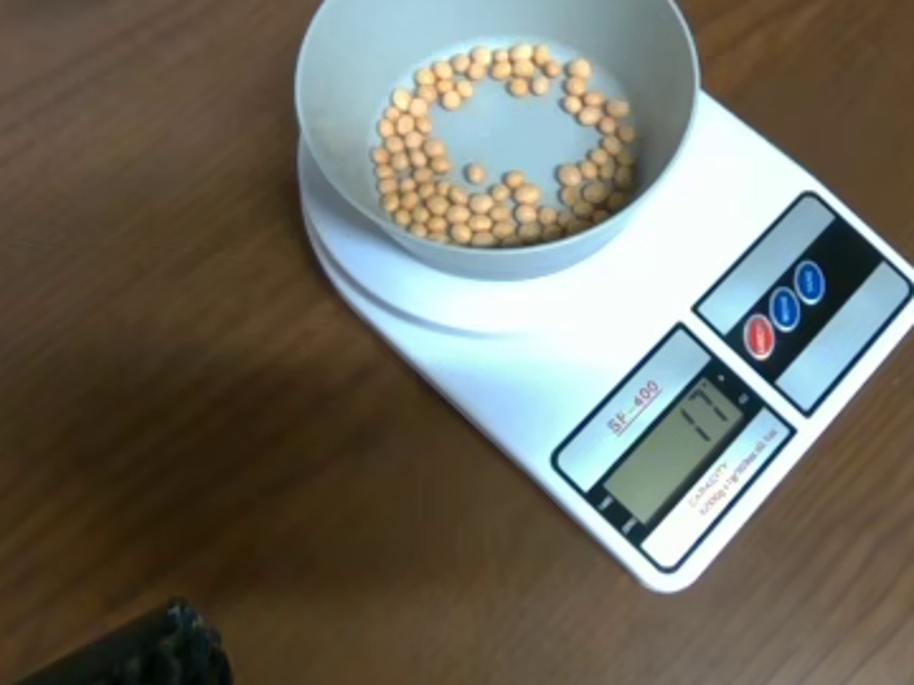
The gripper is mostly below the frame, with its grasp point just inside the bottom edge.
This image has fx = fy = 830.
Q1. what sideways move puts the gripper in line with the display at <694, 430>?
Options: left 0.039 metres | right 0.039 metres
A1. right 0.039 metres

Q2. Are the gripper fingertips closer than 0.09 metres to the scale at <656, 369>?
Options: No | Yes
A2. No

Q3. What forward advance puts the fingertips level with the display at <694, 430>?
Options: 0.331 metres | 0.172 metres
A3. 0.172 metres

